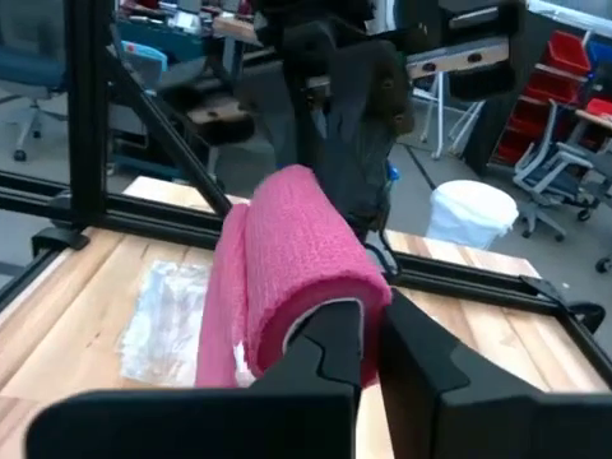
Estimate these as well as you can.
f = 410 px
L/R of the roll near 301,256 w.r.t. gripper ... left
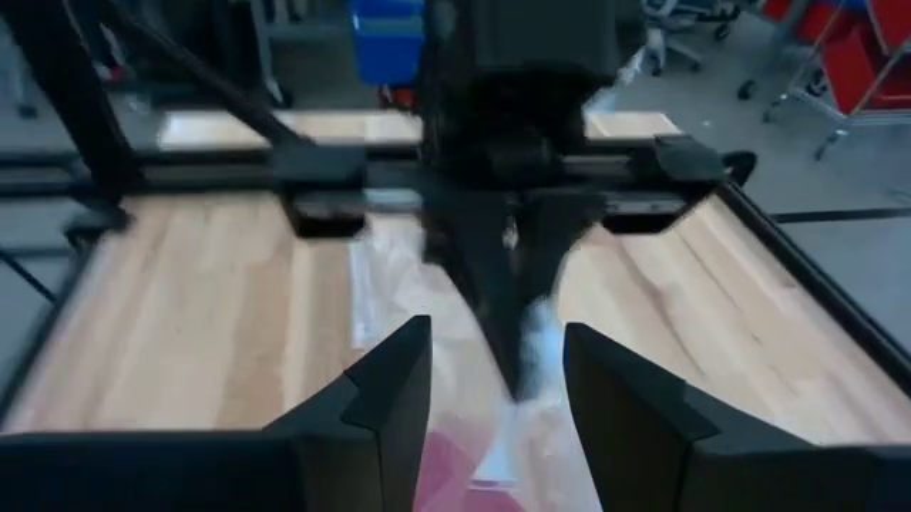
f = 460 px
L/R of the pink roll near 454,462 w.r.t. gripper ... left
